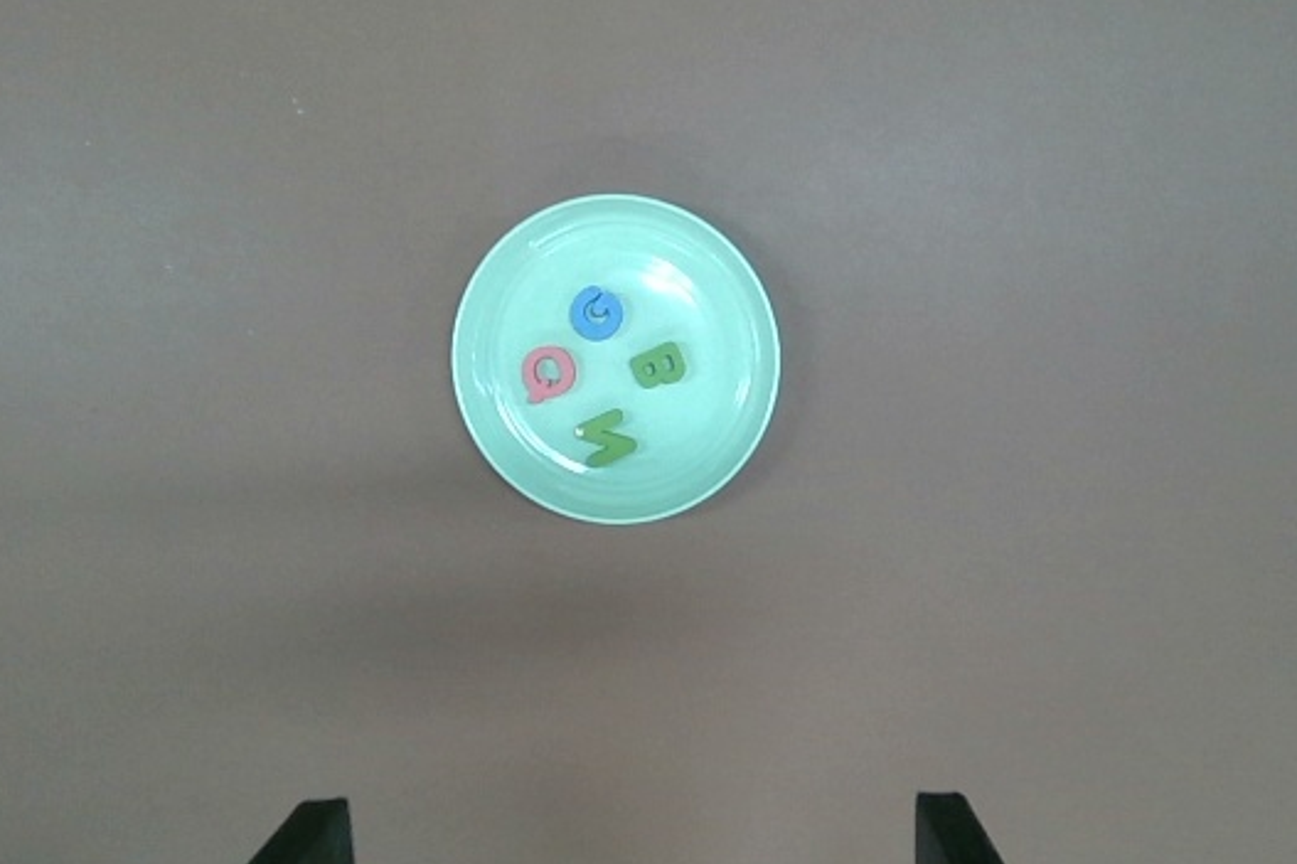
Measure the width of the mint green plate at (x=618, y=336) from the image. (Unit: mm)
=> Maybe 197 millimetres.
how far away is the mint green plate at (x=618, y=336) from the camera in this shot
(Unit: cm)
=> The mint green plate at (x=618, y=336) sits about 59.4 centimetres away.
